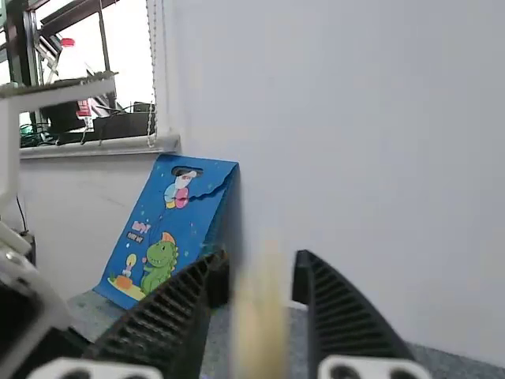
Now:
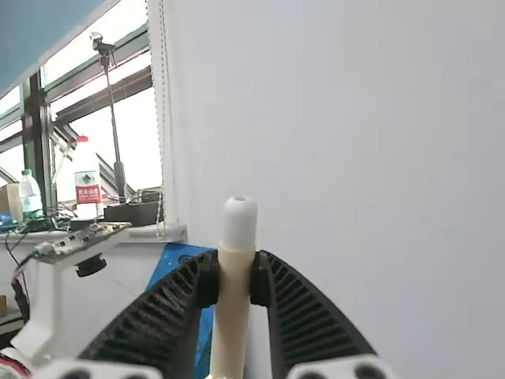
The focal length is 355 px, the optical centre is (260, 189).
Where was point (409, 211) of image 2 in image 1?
[429, 112]
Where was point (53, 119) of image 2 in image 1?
[38, 27]
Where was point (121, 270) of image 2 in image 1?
[111, 184]
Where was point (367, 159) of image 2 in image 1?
[386, 53]
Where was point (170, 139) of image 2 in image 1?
[162, 37]
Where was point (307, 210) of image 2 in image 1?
[312, 115]
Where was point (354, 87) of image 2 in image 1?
out of view
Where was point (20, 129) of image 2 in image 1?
[4, 41]
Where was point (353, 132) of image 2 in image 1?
[372, 20]
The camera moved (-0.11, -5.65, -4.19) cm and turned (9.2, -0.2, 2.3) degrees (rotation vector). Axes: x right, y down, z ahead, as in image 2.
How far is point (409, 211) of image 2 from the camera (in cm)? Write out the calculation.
In image 1: (429, 112)
Lens distortion: small
With the camera's turn undone = (429, 112) rotated by (-9.2, 0.2, -2.3) degrees = (425, 164)
Parallax in y = 164 - 211 = -47 px
Pixels from centre = 164 - 189 = -25 px
Depth = (focal length * move down - pixels from centre * move ahead) / parallax = (355 * (-5.65) - (-25) * (-4.19)) / (-47) = (-2005.75 - 104.75) / (-47) = -2110.5 / (-47) = 44.9 cm
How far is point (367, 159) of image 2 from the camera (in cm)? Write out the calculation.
In image 1: (386, 53)
Lens distortion: small
With the camera's turn undone = (386, 53) rotated by (-9.2, 0.2, -2.3) degrees = (377, 110)
Parallax in y = 110 - 159 = -49 px
Pixels from centre = 110 - 189 = -79 px
Depth = (focal length * move down - pixels from centre * move ahead) / parallax = (355 * (-5.65) - (-79) * (-4.19)) / (-49) = (-2005.75 - 331.01) / (-49) = -2336.76 / (-49) = 47.7 cm
